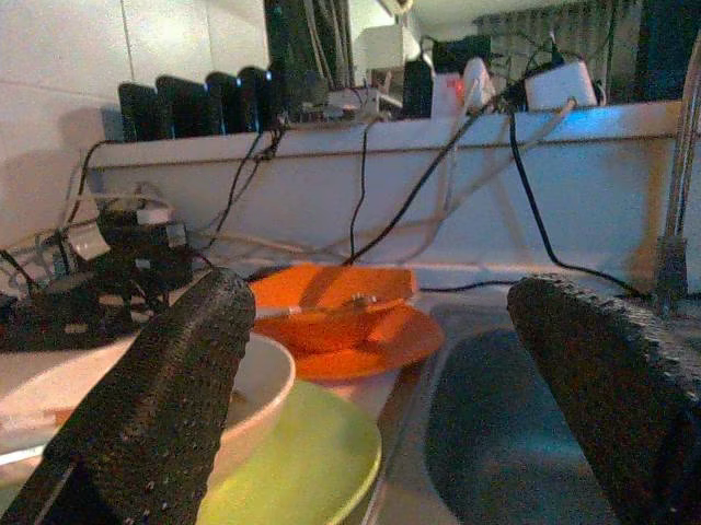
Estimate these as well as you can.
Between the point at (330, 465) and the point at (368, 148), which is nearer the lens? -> point at (330, 465)
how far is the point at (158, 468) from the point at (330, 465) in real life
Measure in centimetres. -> 23.2
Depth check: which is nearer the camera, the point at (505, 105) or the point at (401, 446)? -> point at (401, 446)
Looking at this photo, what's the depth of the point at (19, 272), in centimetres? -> 67.2
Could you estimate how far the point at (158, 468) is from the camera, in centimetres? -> 6.2
